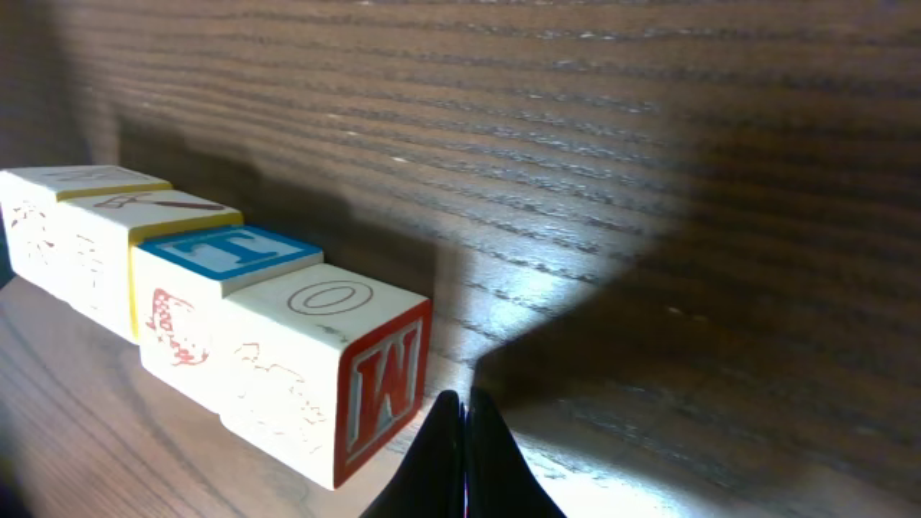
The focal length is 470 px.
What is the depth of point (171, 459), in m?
0.172
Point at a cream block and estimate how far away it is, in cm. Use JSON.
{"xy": [324, 330], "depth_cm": 8.1}
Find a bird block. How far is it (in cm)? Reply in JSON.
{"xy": [110, 222], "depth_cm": 10.1}
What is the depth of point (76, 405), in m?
0.204
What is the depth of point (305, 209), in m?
0.112
